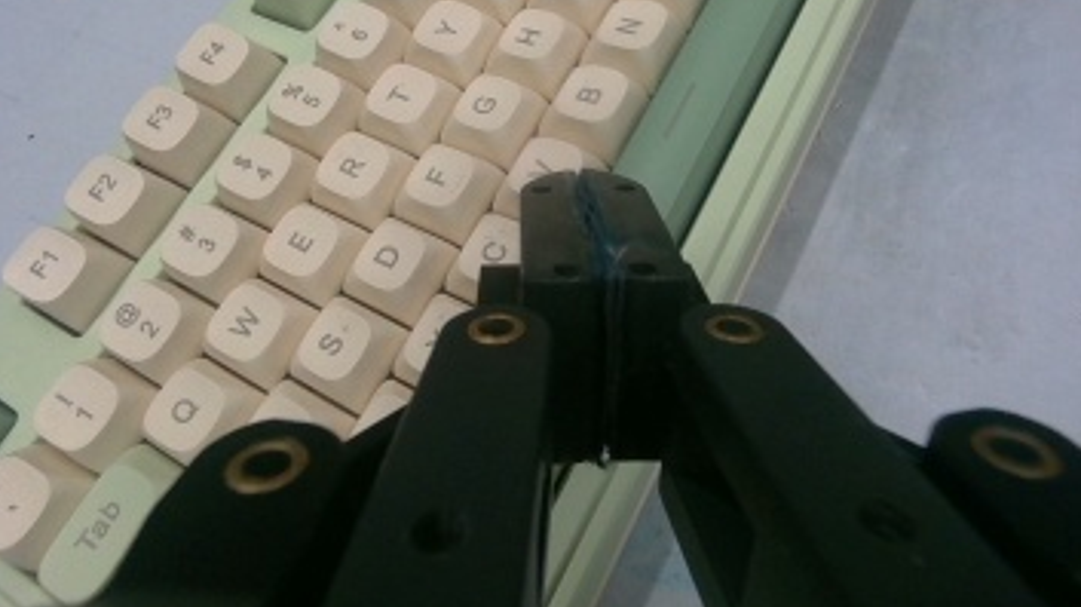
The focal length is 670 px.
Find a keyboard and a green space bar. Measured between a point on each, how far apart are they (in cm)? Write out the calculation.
Keyboard: pixel (454, 50), depth ~ 14.4 cm
Green space bar: pixel (702, 102), depth ~ 12.8 cm
Gap across the image ~ 5.2 cm
Depth gap = 14.4 - 12.8 = 1.6 cm
Straight-line distance = sqrt(gap across the image**2 + depth gap**2) = sqrt(5.2**2 + 1.6**2) = 5.4 cm
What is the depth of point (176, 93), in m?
0.146
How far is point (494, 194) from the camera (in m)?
0.134
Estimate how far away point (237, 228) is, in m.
0.133
